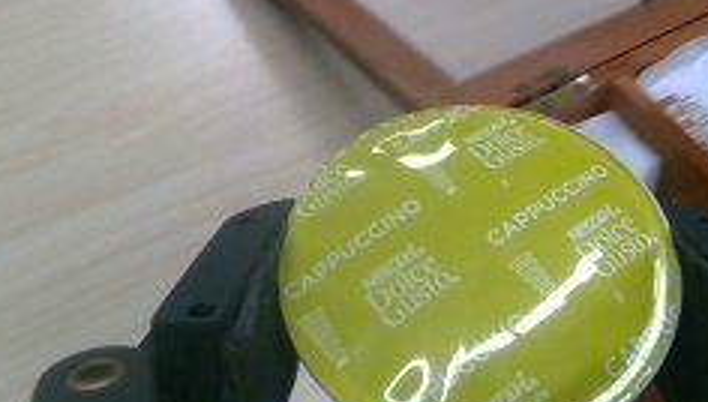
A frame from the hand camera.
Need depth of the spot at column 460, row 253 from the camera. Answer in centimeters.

8.7 centimeters.

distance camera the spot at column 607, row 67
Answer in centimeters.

21.7 centimeters.

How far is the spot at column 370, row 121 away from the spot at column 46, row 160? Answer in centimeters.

11.8 centimeters.

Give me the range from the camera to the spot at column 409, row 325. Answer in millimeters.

84 millimeters.

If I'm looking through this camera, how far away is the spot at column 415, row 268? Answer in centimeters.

8.7 centimeters.

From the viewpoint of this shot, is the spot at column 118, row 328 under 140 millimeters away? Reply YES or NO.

NO.

